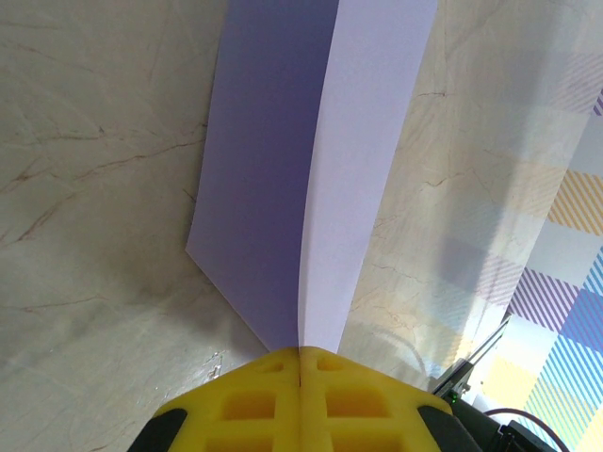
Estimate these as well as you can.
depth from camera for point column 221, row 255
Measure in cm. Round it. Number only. 10
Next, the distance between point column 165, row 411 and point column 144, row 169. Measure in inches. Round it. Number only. 2
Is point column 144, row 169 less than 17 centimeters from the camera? yes
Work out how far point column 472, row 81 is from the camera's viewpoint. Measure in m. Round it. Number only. 0.20
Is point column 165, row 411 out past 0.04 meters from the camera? yes
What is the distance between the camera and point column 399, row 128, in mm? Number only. 159
